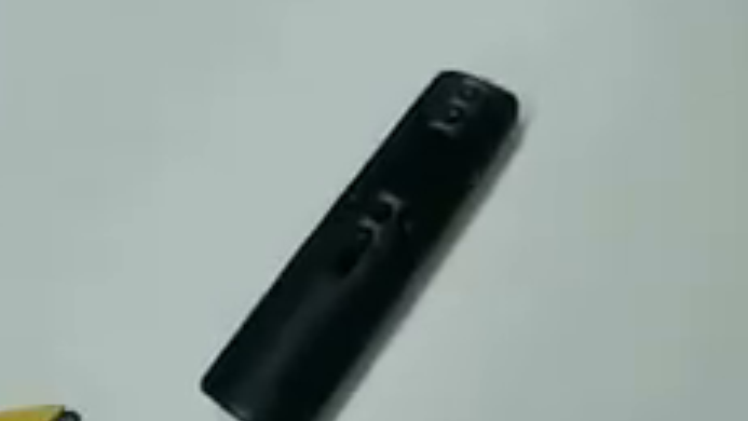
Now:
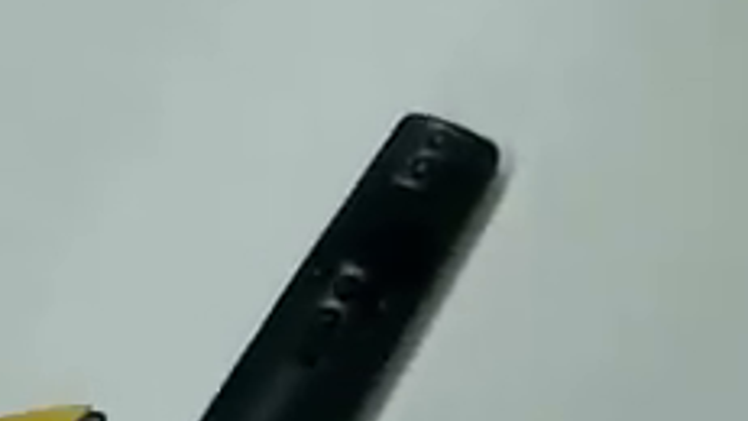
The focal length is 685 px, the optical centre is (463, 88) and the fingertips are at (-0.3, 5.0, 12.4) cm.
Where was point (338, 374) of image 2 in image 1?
[367, 288]
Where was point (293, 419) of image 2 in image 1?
[324, 325]
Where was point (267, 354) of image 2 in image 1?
[306, 265]
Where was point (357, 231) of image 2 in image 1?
[393, 166]
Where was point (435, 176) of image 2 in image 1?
[465, 122]
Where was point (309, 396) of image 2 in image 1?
[339, 306]
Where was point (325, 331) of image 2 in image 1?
[359, 248]
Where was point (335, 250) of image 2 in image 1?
[372, 182]
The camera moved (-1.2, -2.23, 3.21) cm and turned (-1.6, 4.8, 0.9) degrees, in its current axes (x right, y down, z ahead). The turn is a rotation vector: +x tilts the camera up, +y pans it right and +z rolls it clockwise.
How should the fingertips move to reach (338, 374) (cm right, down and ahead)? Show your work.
Same point in image 1: (367, 288)
Lens distortion: too large to triangulate
Estimated depth ≈ 17.6 cm
Right of the camera ≈ -3.5 cm
Down from the camera ≈ 7.9 cm
From the fingertips = (right, down, depth) - fingertips = (-3.5, 7.9, 17.6) - (-0.3, 5.0, 12.4) = (-3.2, 2.9, 5.2) cm
If I closed now, would that point be between the fingertips? no
